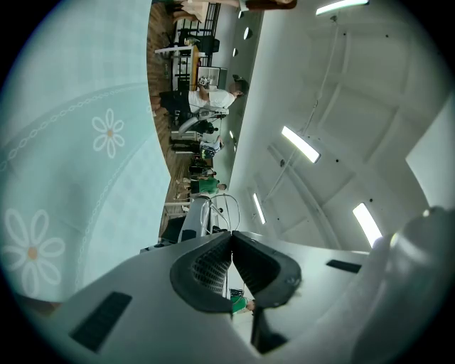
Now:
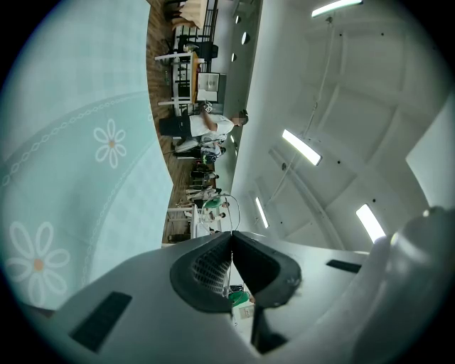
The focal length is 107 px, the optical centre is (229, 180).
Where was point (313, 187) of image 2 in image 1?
[311, 184]
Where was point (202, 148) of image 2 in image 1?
[201, 143]
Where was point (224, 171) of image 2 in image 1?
[222, 167]
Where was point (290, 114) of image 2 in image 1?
[290, 111]
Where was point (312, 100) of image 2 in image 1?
[313, 98]
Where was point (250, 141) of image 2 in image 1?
[249, 137]
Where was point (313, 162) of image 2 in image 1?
[311, 159]
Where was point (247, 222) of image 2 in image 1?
[244, 219]
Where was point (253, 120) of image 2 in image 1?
[253, 117]
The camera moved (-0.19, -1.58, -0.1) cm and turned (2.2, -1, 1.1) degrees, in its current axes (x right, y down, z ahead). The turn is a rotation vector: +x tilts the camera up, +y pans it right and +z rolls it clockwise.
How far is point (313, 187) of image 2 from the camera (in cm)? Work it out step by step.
In image 1: (311, 184)
Lens distortion: too large to triangulate
Estimated depth: about 238.4 cm
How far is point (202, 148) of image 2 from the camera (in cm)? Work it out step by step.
In image 1: (201, 143)
Lens distortion: small
With the camera's turn undone = (201, 143) rotated by (-2.2, 1, -1.1) degrees = (203, 148)
Shift in x = 203 - 202 = 1 px, too small to triangulate
Estimated depth: about 271.2 cm
